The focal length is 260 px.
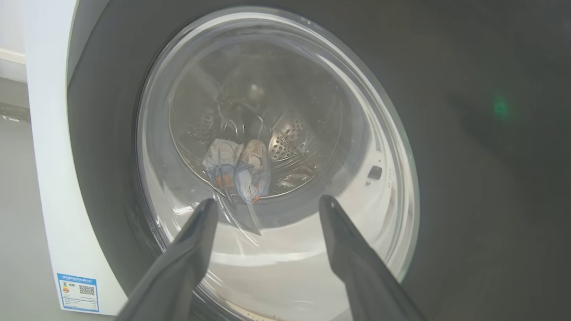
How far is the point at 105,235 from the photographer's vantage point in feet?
1.103

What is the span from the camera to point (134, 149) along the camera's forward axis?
31.6cm

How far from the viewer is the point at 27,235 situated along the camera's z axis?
0.597m

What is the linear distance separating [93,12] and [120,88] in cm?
7.7

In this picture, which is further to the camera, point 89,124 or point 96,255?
point 96,255

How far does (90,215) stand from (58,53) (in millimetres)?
210

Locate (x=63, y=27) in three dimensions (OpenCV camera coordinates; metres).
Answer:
(-0.242, -0.145, 0.254)

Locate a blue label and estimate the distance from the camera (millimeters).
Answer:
(79, 291), 454 millimeters

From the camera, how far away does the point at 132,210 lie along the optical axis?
0.338 m

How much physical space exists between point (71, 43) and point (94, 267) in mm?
380

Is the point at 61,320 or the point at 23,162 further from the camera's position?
the point at 23,162

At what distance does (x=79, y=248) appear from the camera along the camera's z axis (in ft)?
1.319

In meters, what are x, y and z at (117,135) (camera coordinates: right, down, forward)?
(-0.206, -0.030, 0.298)

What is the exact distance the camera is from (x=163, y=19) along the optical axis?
0.249m

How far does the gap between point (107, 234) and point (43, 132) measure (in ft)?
0.520

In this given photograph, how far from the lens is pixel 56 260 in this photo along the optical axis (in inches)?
16.13

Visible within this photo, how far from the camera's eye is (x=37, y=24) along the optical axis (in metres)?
0.249

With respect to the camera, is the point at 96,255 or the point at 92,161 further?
the point at 96,255
